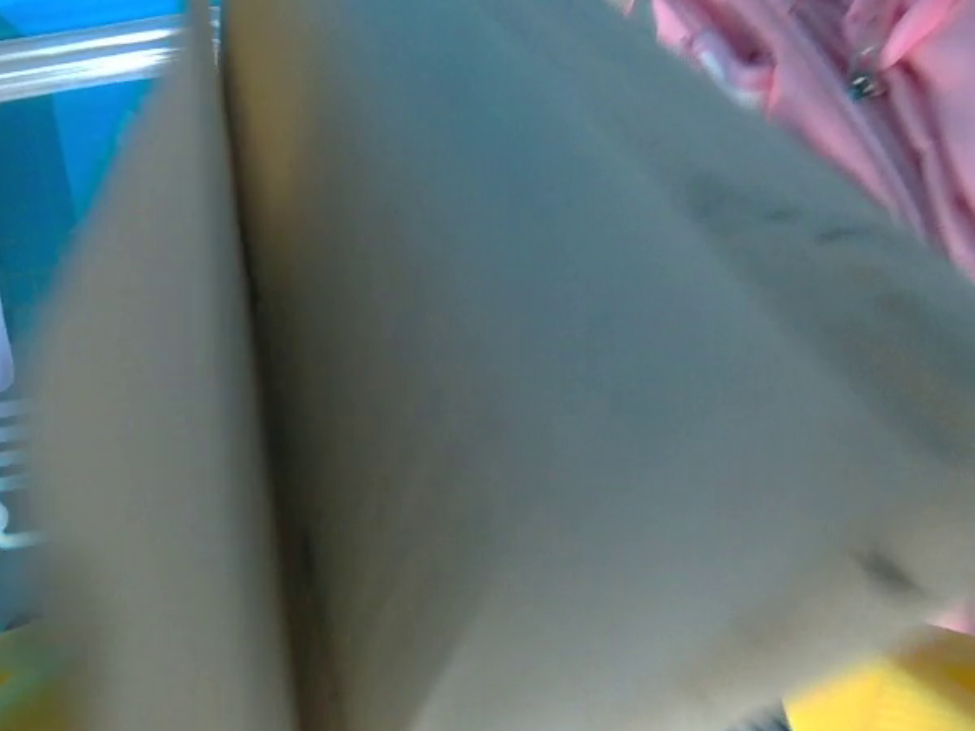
Prompt: Give the distance from the end effector fingertips to the bag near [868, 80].
Response: 23.7 centimetres

